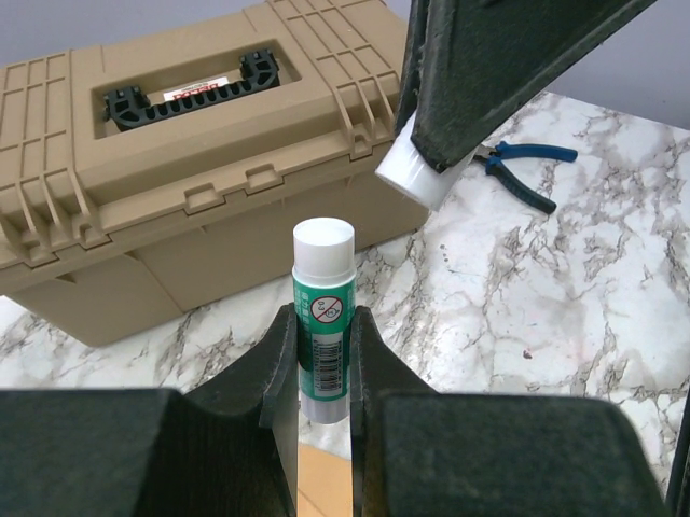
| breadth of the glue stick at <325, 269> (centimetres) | 1.6 |
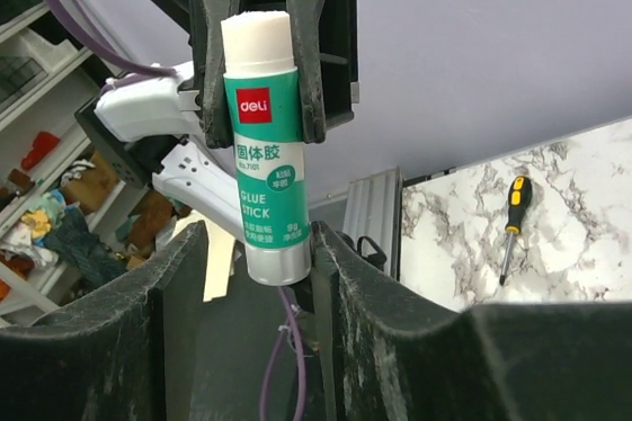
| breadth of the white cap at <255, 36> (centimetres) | 1.7 |
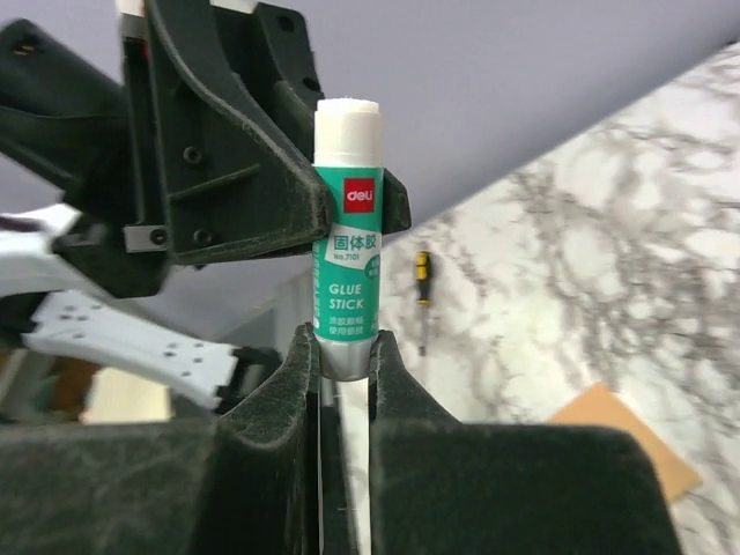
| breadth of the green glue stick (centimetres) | 1.5 |
